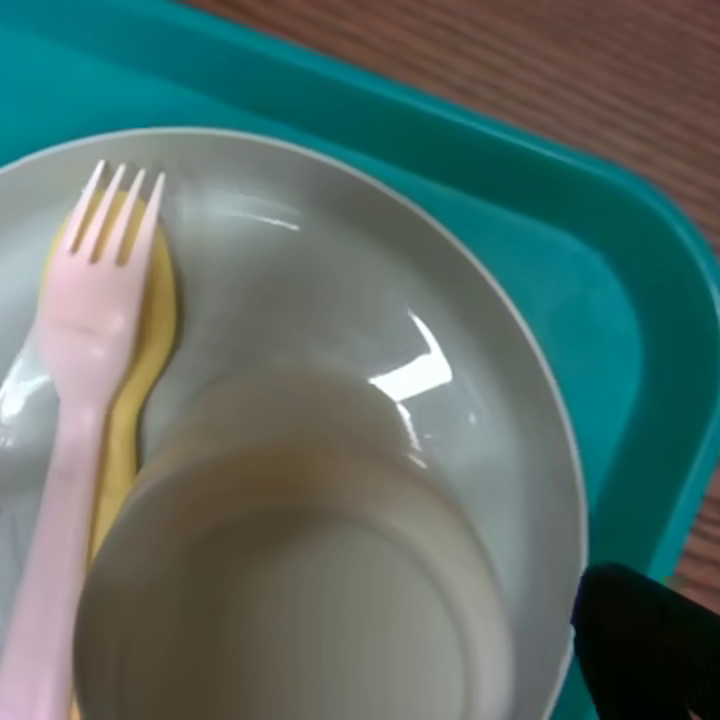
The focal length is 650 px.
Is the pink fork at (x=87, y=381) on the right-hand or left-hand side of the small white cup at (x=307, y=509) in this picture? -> left
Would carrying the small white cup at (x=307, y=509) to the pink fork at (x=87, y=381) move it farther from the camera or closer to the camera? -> farther
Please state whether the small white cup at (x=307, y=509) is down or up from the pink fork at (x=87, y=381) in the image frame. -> down
